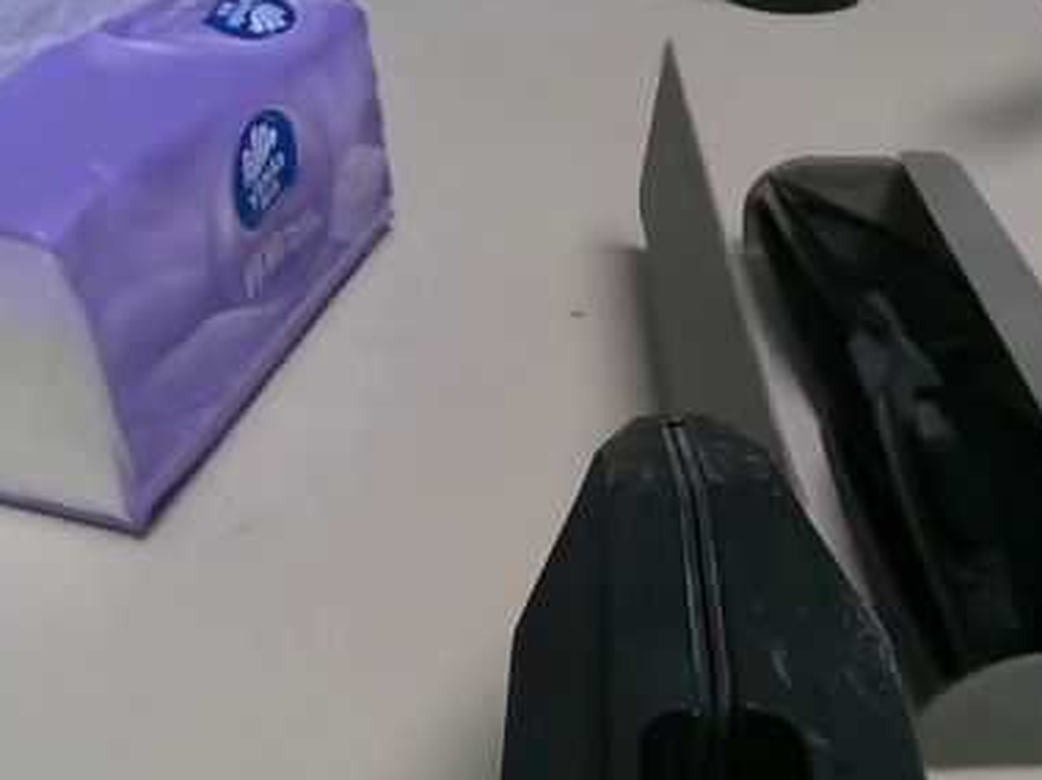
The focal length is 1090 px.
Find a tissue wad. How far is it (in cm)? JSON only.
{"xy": [26, 301], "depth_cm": 17.6}
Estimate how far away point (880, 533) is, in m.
0.185
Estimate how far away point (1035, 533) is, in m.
0.171
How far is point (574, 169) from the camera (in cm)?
32.4
